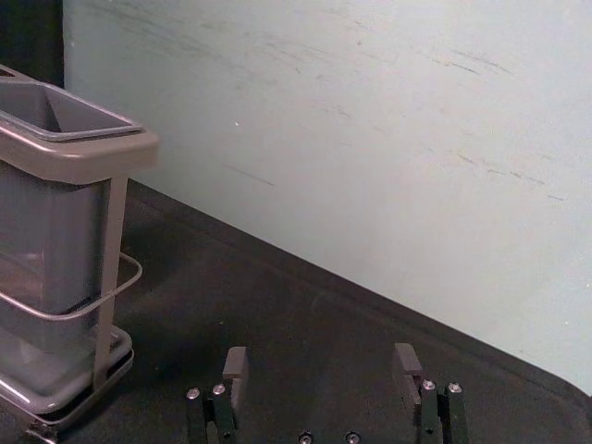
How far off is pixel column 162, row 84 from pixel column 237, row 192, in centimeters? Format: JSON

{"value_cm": 26.2}

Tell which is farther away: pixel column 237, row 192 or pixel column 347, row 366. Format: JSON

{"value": "pixel column 237, row 192"}

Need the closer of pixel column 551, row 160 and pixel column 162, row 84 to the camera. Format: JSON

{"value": "pixel column 551, row 160"}

